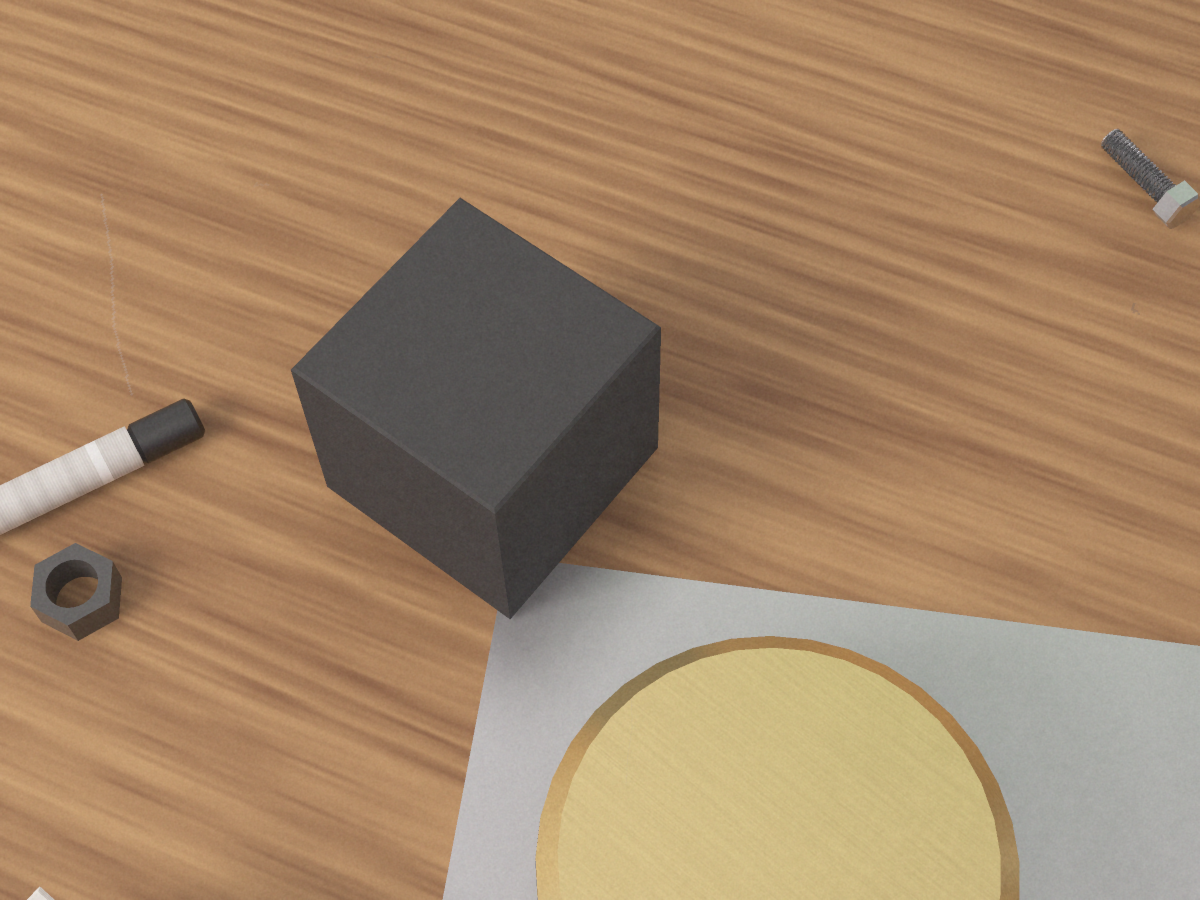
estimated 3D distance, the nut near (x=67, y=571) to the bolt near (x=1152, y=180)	10.0 in
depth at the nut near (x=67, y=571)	15.4 in
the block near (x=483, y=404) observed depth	14.0 in
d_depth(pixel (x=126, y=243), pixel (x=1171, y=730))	2.4 in
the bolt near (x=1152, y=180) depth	17.0 in
